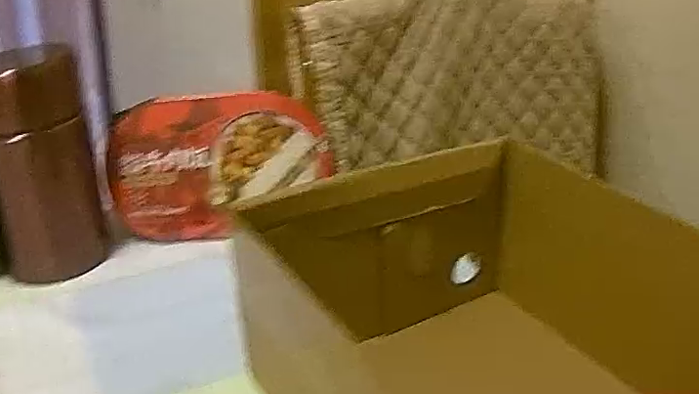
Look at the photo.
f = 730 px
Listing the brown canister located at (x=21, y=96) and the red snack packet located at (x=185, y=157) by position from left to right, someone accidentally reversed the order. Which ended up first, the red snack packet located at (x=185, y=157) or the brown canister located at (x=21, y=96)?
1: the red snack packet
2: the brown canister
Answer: 1: the red snack packet
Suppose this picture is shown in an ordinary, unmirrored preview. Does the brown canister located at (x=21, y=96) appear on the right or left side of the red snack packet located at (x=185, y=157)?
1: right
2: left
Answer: 2: left
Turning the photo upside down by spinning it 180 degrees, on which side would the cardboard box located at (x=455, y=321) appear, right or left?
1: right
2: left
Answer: 2: left
